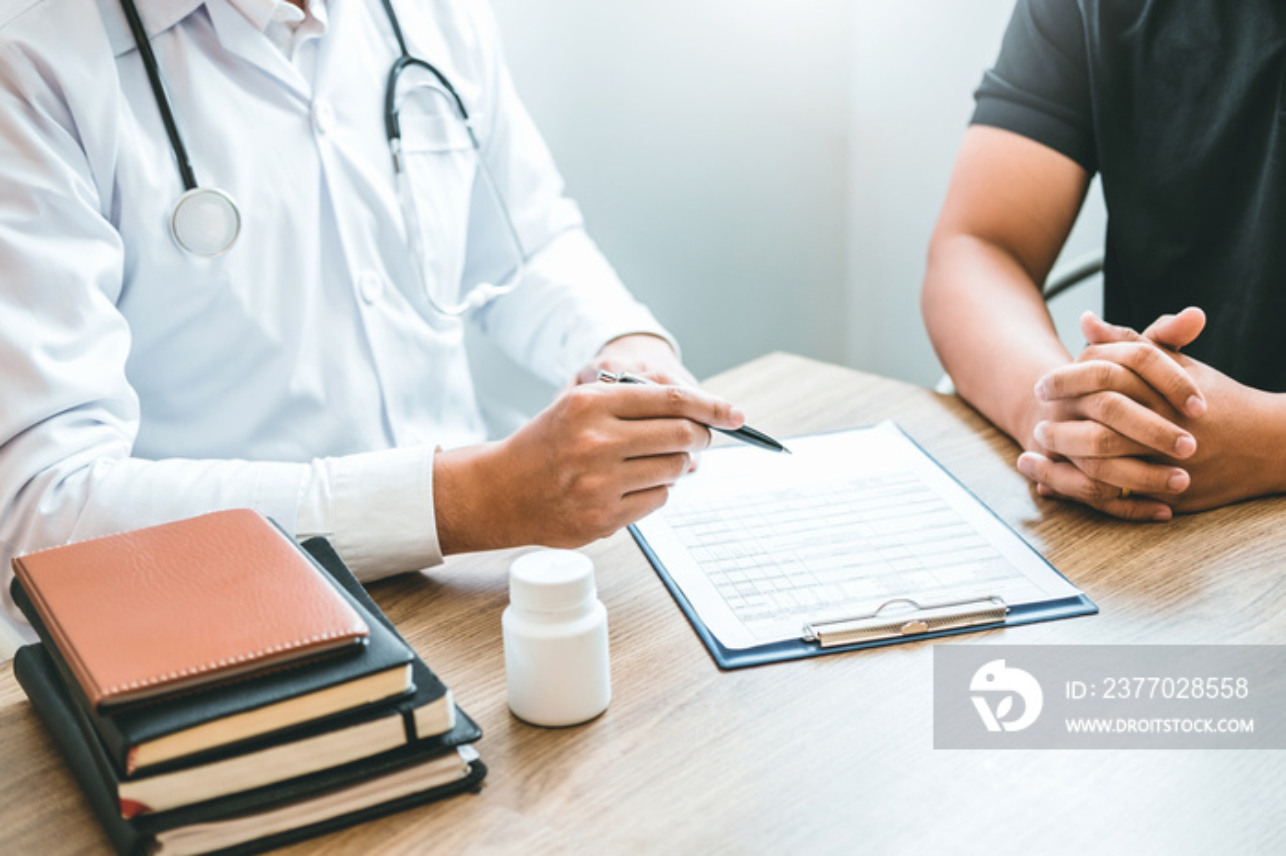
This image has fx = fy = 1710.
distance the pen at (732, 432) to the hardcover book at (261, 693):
362 mm
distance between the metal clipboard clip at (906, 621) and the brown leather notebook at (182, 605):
395 mm
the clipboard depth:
979 mm
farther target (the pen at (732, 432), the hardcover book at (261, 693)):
the pen
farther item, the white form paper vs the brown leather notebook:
the white form paper
